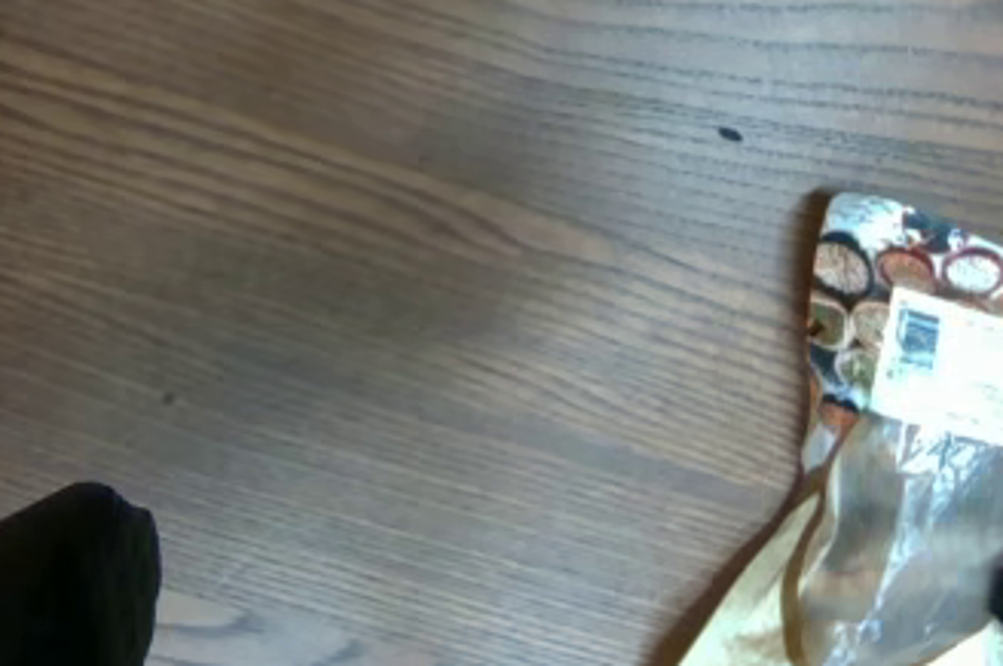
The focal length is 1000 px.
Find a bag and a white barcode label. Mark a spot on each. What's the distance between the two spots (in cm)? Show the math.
Bag: at (952, 468), depth ≈ 34.7 cm
White barcode label: at (955, 352), depth ≈ 34.6 cm
Difference in the image plane ≈ 4.1 cm
Depth difference = 34.7 − 34.6 = 0.1 cm
Straight-line distance = √(difference in the image plane² + depth difference²) = √(4.1² + 0.1²) = 4.1 cm
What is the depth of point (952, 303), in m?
0.35
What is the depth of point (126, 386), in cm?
32.5
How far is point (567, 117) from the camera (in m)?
0.33
